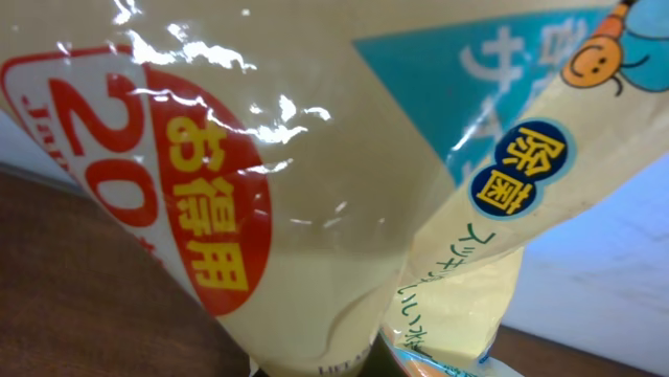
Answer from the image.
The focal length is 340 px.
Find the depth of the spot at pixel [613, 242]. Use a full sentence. From the viewpoint of this photo, the spot at pixel [613, 242] is 8.3 inches away.
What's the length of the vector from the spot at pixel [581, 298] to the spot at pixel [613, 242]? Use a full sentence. The spot at pixel [581, 298] and the spot at pixel [613, 242] are 3.5 inches apart.
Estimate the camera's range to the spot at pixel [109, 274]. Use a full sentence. The scene depth at the spot at pixel [109, 274] is 10.7 inches.
